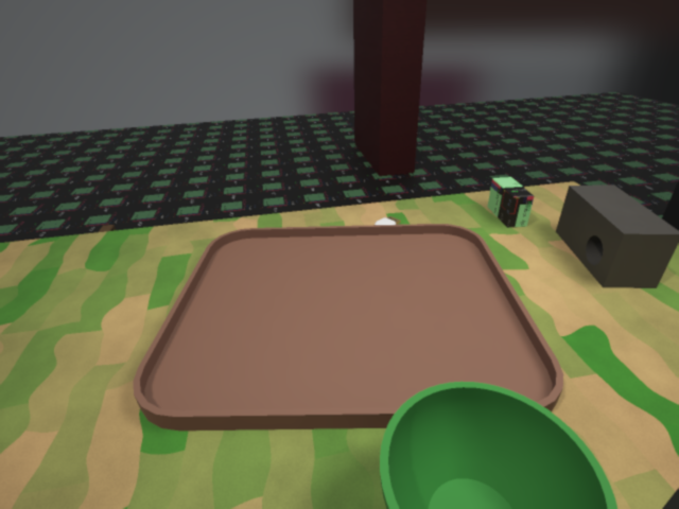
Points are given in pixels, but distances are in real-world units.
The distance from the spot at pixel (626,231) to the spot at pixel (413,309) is 16.8 centimetres.
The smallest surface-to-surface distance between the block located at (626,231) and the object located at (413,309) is 7.9 centimetres.
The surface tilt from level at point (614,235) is 89 deg.
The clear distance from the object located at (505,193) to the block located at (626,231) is 2.7 centimetres.
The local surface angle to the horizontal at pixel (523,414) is 82 deg.
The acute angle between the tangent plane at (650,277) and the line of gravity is 0 deg.
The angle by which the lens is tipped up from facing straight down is 58 deg.
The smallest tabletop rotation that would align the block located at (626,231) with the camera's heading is 4 deg.
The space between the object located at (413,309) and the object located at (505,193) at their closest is 5.1 centimetres.
